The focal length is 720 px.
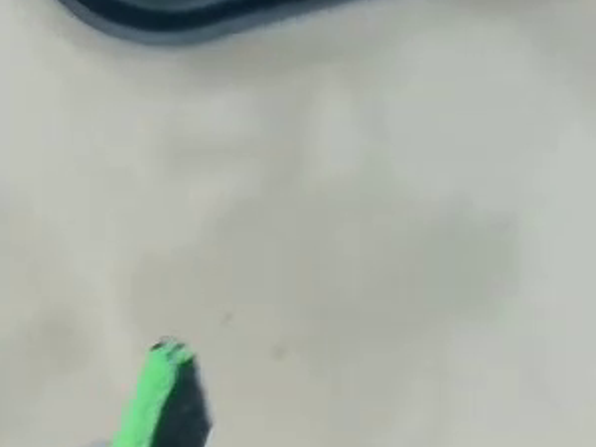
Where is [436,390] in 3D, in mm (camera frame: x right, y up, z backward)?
(58, -72, -302)

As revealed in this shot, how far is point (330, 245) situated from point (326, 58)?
73 millimetres

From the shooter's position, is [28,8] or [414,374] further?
[414,374]

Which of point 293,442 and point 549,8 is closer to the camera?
point 549,8

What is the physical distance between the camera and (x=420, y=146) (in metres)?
0.28

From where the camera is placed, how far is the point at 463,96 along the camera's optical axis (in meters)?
0.28

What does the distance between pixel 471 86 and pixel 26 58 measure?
0.579ft

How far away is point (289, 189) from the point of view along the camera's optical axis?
282 mm

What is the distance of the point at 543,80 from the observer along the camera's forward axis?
28.2cm

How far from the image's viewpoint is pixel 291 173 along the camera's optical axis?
0.921 feet

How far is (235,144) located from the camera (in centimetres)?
27.7

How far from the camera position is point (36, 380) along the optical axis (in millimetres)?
287

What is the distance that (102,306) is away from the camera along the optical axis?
11.18 inches

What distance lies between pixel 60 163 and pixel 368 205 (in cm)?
12.3

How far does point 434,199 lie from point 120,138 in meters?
0.13

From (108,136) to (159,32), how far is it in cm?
4.6

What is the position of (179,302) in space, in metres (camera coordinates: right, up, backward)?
(-0.048, -0.032, -0.286)

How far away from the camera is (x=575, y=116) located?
28.6cm

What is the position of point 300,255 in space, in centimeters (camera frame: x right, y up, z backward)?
(0.1, -1.3, -28.7)

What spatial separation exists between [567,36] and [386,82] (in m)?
0.08

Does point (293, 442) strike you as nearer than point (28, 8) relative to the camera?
No
